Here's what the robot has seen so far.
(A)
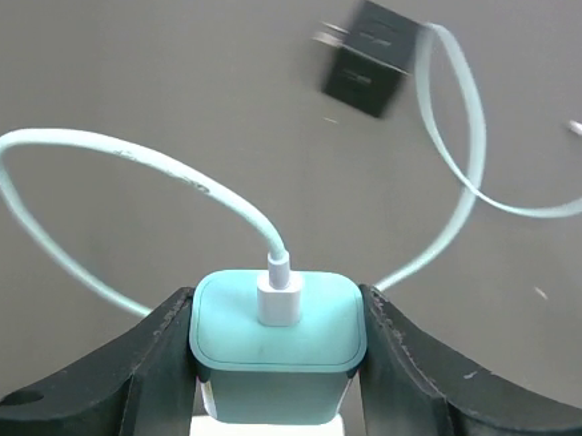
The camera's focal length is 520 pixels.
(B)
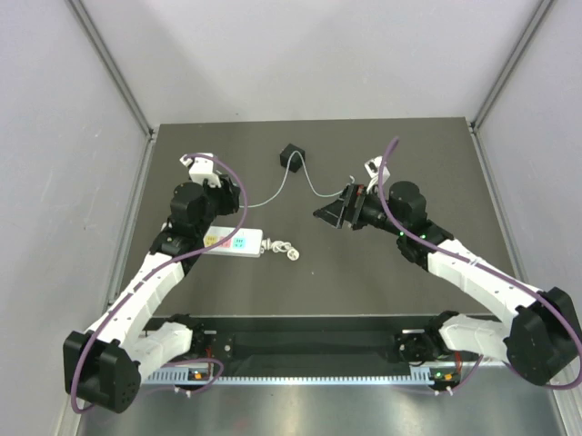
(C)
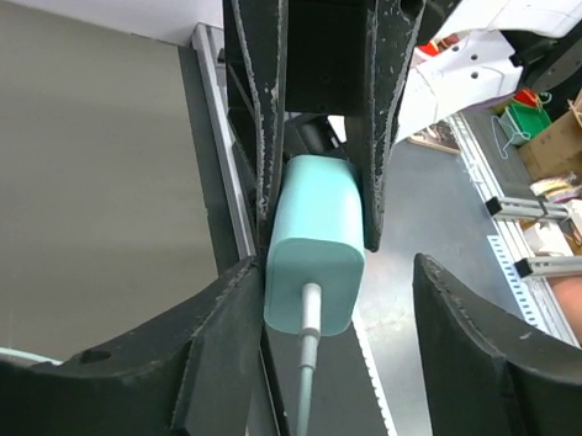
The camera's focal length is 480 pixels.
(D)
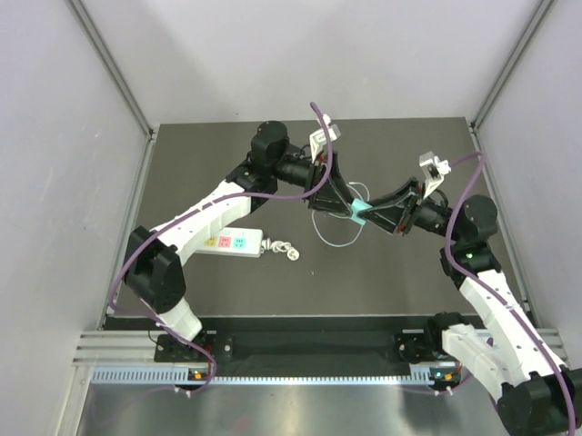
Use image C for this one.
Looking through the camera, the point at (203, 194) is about 55.7 cm away.
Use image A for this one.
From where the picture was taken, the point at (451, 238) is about 40.9 cm away.
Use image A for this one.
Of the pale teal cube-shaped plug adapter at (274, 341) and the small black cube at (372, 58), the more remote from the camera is the small black cube.
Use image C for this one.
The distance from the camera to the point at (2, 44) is 52.0 cm.
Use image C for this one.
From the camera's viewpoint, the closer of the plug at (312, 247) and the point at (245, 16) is the plug at (312, 247).
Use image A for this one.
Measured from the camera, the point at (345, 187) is 41.2 cm away.
